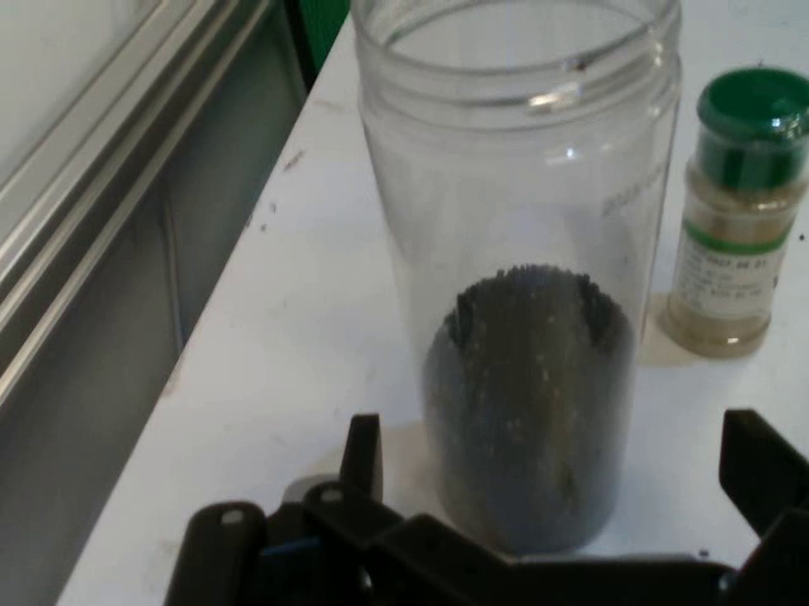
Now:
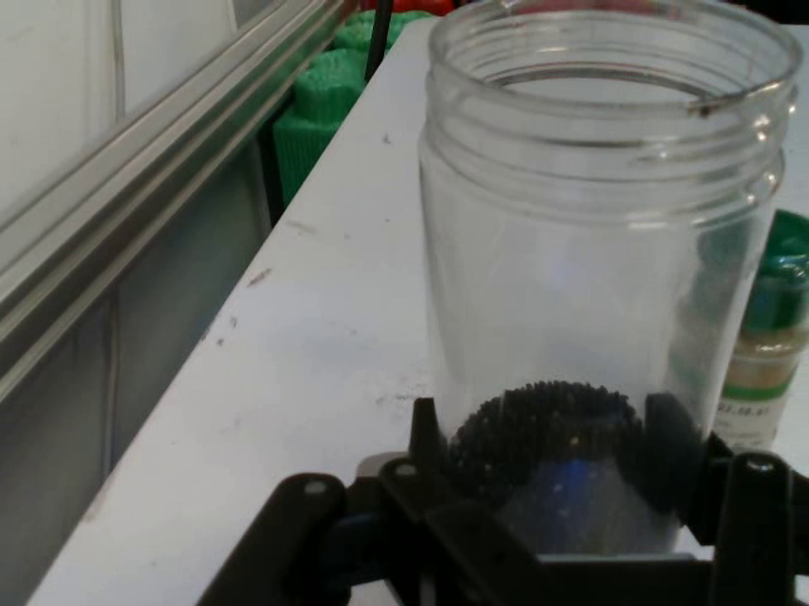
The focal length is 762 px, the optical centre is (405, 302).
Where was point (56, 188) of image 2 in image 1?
[93, 84]
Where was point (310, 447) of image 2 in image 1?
[351, 321]
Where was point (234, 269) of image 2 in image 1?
[275, 140]
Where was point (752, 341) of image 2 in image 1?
[747, 201]
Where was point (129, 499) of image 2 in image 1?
[199, 376]
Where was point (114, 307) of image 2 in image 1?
[165, 192]
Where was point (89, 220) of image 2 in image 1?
[128, 114]
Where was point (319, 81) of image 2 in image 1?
out of view
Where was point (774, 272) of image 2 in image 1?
[763, 136]
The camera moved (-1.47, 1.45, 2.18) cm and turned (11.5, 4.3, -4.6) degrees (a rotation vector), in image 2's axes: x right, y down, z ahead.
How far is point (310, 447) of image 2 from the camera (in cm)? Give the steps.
In image 1: (351, 321)
Lens distortion: small
With the camera's turn undone = (351, 321) rotated by (-11.5, -4.3, 4.6) degrees = (283, 471)
Shift in x = 283 - 310 = -27 px
Pixels from centre = 283 - 405 = -122 px
Depth = (focal length × move right - pixels from centre × move ahead) / shift = (762 × (-1.47) - (-122) × 2.18) / (-27) = (-1120.14 - (-265.96)) / (-27) = -854.18 / (-27) = 31.6 cm
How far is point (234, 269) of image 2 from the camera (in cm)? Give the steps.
In image 1: (275, 140)
Lens distortion: small
With the camera's turn undone = (275, 140) rotated by (-11.5, -4.3, 4.6) degrees = (226, 282)
Shift in y = 282 - 269 = 13 px
Pixels from centre = 282 - 302 = -20 px
Depth = (focal length × move down - pixels from centre × move ahead) / shift = (762 × 1.45 - (-20) × 2.18) / 13 = (1104.9 - (-43.6)) / 13 = 1148.5 / 13 = 88.3 cm
